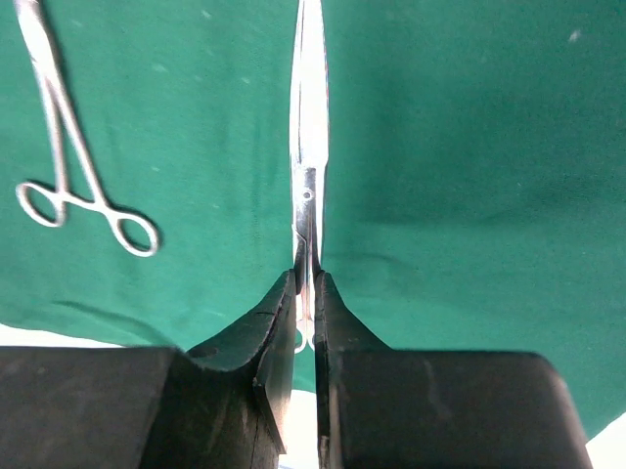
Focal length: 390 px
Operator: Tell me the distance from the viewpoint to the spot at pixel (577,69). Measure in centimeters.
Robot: 11.2 cm.
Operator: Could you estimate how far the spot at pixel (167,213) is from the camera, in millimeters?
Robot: 186 mm.
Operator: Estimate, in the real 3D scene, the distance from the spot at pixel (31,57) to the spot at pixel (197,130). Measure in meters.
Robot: 0.065 m.
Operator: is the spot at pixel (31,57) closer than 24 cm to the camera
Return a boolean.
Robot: True
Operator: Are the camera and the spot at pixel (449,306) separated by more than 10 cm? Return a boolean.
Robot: True
